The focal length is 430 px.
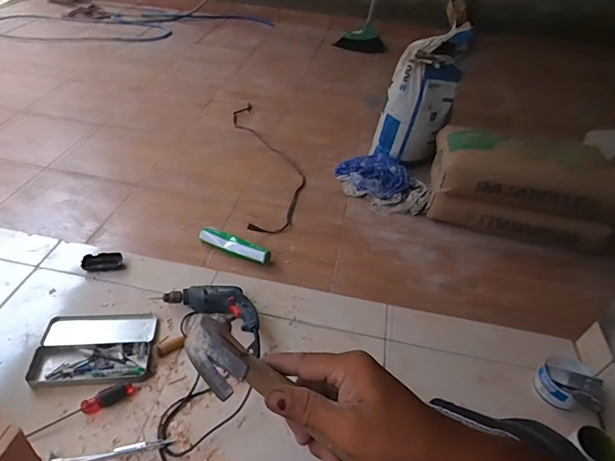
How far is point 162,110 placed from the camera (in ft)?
7.103

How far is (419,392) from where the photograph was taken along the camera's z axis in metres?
1.036

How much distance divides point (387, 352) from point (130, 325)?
2.144 ft

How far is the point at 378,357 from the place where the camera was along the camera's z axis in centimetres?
107.3

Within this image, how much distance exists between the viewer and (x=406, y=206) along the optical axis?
160.8cm

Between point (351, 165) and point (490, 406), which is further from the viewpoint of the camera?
point (351, 165)

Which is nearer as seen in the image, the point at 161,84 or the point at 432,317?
the point at 432,317

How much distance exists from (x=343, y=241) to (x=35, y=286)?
0.931 m

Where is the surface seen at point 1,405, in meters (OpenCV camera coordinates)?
(-0.654, 0.374, 0.876)

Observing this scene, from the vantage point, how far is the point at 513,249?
1.524 meters

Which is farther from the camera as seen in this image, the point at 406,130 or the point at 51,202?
the point at 406,130

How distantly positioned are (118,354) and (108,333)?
70 millimetres

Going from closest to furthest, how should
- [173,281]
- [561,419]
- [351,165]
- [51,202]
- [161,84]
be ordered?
[561,419] < [173,281] < [51,202] < [351,165] < [161,84]

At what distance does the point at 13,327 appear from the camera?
103.3cm

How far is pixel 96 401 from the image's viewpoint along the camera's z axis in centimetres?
88.7

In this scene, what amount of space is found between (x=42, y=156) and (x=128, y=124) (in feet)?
1.622

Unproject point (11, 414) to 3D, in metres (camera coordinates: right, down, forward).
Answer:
(-0.623, 0.386, 0.862)

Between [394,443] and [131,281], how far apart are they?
3.428 feet

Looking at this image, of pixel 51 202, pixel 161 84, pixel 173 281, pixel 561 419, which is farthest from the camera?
pixel 161 84

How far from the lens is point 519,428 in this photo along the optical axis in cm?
43.6

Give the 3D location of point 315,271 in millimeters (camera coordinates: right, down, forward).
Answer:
(25, 128, 1336)

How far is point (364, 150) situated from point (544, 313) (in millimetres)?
1093

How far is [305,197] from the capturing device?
5.356ft
